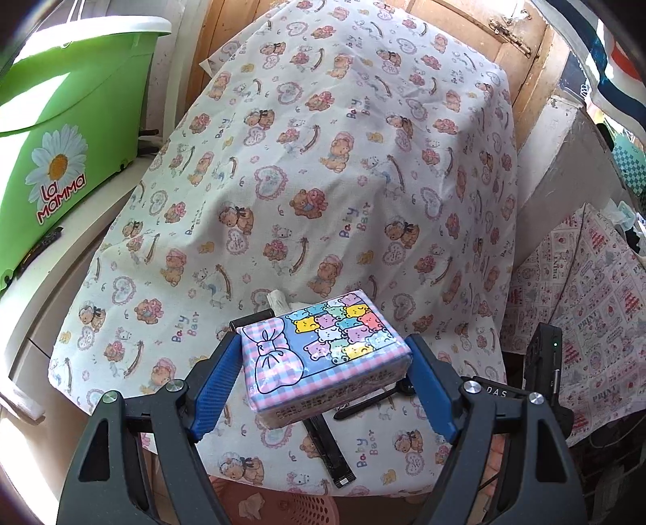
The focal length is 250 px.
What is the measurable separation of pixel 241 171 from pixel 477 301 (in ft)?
1.266

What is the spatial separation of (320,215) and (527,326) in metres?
0.549

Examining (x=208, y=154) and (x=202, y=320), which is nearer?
(x=202, y=320)

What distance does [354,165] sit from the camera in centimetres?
22.0

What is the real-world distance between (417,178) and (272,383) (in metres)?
0.236

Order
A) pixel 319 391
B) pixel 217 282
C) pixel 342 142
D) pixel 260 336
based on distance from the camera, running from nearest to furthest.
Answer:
1. pixel 319 391
2. pixel 260 336
3. pixel 342 142
4. pixel 217 282

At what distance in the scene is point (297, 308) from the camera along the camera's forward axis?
261 mm

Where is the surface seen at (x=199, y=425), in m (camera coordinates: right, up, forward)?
(-0.039, -0.049, 0.060)

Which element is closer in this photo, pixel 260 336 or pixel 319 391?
pixel 319 391

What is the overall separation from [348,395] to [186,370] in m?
0.171

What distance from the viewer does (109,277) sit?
0.679 ft

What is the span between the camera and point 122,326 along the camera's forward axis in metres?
0.189

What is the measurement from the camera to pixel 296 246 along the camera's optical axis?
248 millimetres

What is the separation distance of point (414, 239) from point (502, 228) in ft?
0.783

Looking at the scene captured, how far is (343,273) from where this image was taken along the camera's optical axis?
25.7cm

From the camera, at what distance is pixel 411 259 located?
0.857 ft

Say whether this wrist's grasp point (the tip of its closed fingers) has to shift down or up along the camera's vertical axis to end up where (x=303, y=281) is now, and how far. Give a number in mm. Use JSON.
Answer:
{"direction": "up", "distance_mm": 23}

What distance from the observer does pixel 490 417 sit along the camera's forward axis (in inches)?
2.09

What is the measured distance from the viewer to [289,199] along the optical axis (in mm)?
222

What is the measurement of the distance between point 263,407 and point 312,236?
7.22 inches

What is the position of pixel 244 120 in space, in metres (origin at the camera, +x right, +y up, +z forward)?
(-0.091, 0.175, 0.244)

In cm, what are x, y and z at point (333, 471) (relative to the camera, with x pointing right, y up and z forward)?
(1.0, -17.8, 16.5)

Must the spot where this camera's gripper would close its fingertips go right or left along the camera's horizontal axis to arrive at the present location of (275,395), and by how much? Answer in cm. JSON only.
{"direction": "left", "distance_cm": 1.7}

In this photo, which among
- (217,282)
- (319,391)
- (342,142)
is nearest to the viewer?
(319,391)

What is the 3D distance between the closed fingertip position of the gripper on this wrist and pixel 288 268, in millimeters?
135

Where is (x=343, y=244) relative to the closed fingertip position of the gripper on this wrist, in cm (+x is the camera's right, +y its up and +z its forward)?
(2.2, 6.0, 11.3)

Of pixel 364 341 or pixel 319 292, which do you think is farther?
pixel 319 292
